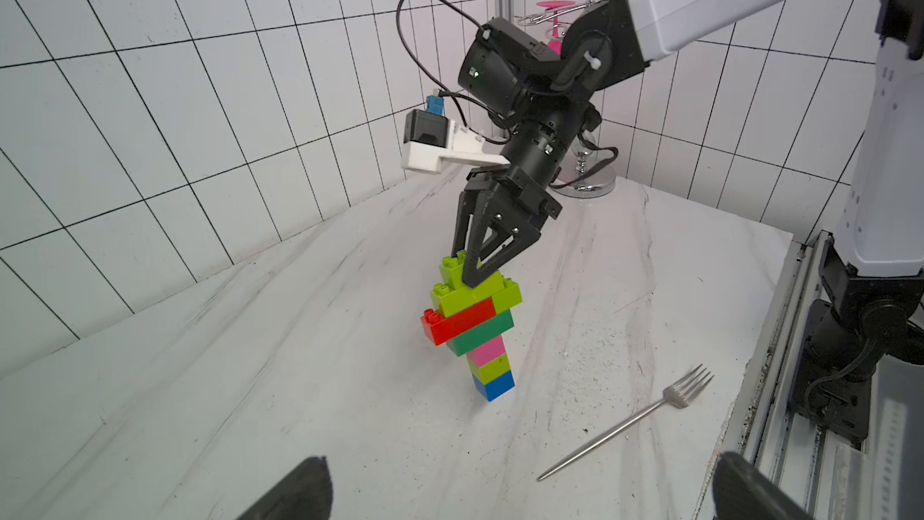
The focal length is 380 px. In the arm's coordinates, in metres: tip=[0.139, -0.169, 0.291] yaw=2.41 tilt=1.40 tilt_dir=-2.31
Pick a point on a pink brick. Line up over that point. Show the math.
Pink brick: at (491, 349)
Going straight down, the gripper lands: below the image
Offset right in the image ≈ -0.017 m
Offset up in the image ≈ 0.212 m
Image right, in the arm's axes = (cos(yaw), sin(yaw)) = (cos(2.41), sin(2.41)) = (-0.744, 0.668)
Image up, in the arm's axes = (-sin(yaw), cos(yaw)) = (-0.668, -0.744)
Move = offset right · image right + offset up · image up = -0.017 · (-0.744, 0.668) + 0.212 · (-0.668, -0.744) = (-0.129, -0.169) m
New position = tip + move = (0.139, -0.169) + (-0.129, -0.169) = (0.010, -0.338) m
Length of the move = √((-0.129)² + (-0.169)²) = 0.213 m
Lined up to begin with (within 0.02 m)? 0.213 ≥ 0.02, so no
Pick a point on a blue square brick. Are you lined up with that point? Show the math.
Blue square brick: at (503, 382)
Going straight down, the gripper lands: below the image
Offset right in the image ≈ -0.006 m
Offset up in the image ≈ 0.207 m
Image right, in the arm's axes = (cos(yaw), sin(yaw)) = (cos(2.41), sin(2.41)) = (-0.744, 0.668)
Image up, in the arm's axes = (-sin(yaw), cos(yaw)) = (-0.668, -0.744)
Move = offset right · image right + offset up · image up = -0.006 · (-0.744, 0.668) + 0.207 · (-0.668, -0.744) = (-0.134, -0.158) m
New position = tip + move = (0.139, -0.169) + (-0.134, -0.158) = (0.005, -0.327) m
Length of the move = √((-0.134)² + (-0.158)²) = 0.207 m
Lined up (within 0.02 m)? 0.207 ≥ 0.02, so no
